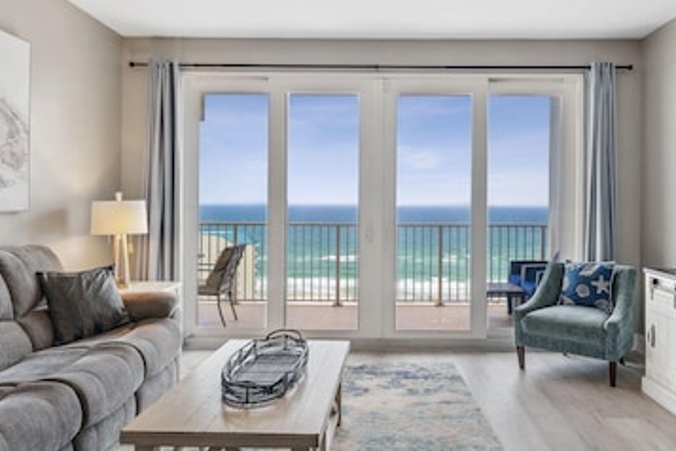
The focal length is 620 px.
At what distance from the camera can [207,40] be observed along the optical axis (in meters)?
5.35

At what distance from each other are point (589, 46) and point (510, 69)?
691 mm

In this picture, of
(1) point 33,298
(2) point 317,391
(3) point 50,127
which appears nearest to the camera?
(2) point 317,391

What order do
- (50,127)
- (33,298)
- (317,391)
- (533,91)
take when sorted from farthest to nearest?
(533,91), (50,127), (33,298), (317,391)

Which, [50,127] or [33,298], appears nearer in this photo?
[33,298]

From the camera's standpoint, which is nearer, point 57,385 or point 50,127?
point 57,385

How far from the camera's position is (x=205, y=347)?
215 inches

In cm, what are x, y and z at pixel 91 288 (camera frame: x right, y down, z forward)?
(-142, 36, 375)

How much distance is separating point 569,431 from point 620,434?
0.27 meters

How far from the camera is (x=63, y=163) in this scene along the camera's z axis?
14.9 feet

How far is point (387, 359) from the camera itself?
4.99 m

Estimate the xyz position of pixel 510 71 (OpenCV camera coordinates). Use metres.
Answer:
(1.46, -1.31, 5.15)

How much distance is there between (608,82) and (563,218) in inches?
46.9

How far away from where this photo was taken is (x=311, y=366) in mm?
3013

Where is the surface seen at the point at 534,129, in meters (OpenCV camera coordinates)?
(1.73, -0.84, 5.31)

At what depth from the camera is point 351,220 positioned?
17.8 ft

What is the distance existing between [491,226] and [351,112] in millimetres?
1572

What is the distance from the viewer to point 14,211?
12.9 ft

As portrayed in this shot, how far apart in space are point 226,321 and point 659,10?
4284 mm

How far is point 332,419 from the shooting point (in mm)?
3370

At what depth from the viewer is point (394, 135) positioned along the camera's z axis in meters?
5.27

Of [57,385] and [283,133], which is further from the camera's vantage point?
[283,133]

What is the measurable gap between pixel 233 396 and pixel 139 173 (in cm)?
347
